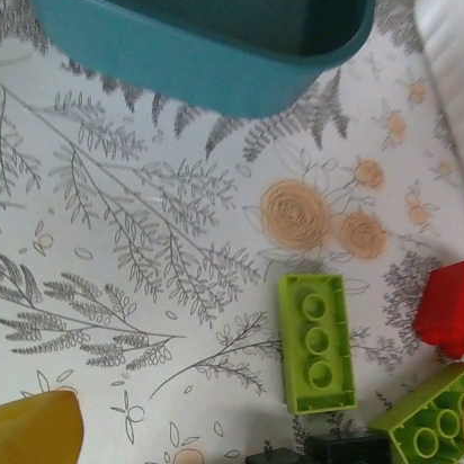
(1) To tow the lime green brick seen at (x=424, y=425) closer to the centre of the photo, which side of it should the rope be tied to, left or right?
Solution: left
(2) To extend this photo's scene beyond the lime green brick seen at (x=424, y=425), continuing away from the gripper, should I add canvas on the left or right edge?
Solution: right
